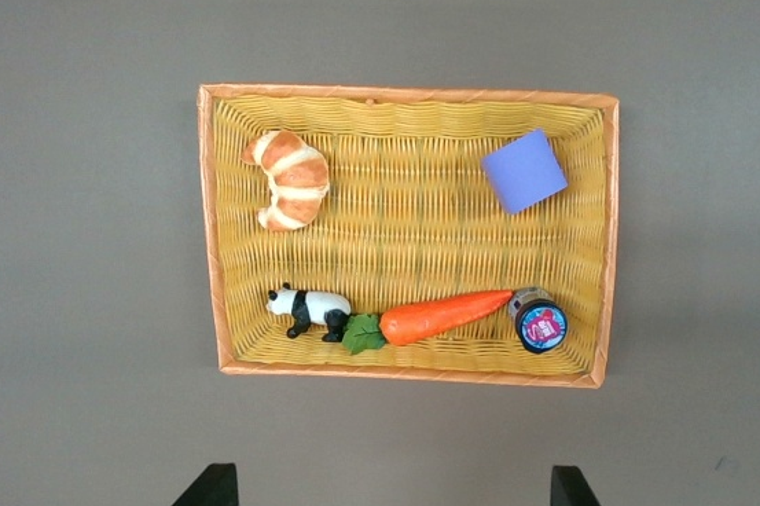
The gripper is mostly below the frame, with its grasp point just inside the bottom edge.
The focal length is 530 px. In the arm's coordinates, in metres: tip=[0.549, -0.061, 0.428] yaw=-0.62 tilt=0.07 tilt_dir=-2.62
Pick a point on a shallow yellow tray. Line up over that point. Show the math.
Shallow yellow tray: at (412, 227)
Going straight down, the gripper lands at: (429, 294)
Error right in the picture ≈ -0.016 m
Error up in the picture ≈ 0.072 m
Picture right, in the arm's axes = (cos(yaw), sin(yaw)) = (cos(-0.62), sin(-0.62)) = (0.814, -0.581)
Picture up, in the arm's axes = (-sin(yaw), cos(yaw)) = (0.581, 0.814)
Move = error right · picture right + error up · picture up = -0.016 · (0.814, -0.581) + 0.072 · (0.581, 0.814) = (0.029, 0.068) m
New position = tip + move = (0.549, -0.061) + (0.029, 0.068) = (0.578, 0.007) m
Length of the move = √(0.029² + 0.068²) = 0.074 m
Lined up before moving (within 0.02 m)? 0.074 ≥ 0.02, so no
